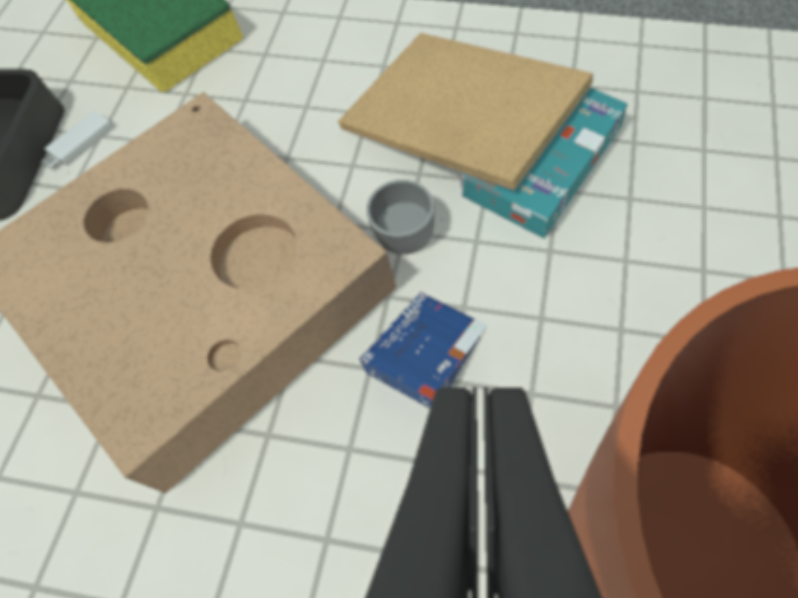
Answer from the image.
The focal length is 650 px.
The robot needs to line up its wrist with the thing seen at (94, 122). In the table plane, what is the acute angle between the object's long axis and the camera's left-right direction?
51°

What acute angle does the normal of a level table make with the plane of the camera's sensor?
63°

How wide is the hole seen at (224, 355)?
1.5 cm

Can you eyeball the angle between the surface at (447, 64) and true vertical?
78°

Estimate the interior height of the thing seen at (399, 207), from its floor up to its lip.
1.8 cm

